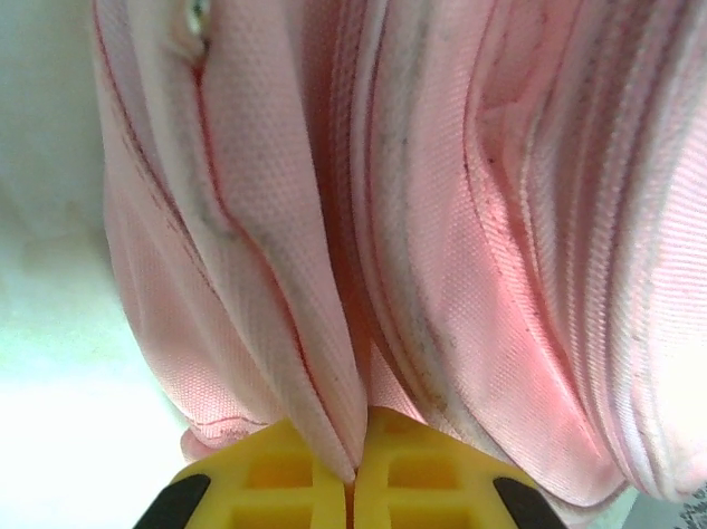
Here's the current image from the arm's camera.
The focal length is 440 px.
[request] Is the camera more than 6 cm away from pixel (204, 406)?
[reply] Yes.
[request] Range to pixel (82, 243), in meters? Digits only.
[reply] 0.107
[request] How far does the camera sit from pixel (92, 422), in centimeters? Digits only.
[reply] 12.0
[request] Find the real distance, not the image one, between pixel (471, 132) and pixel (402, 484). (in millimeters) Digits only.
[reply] 61
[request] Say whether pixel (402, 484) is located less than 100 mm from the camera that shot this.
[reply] Yes.
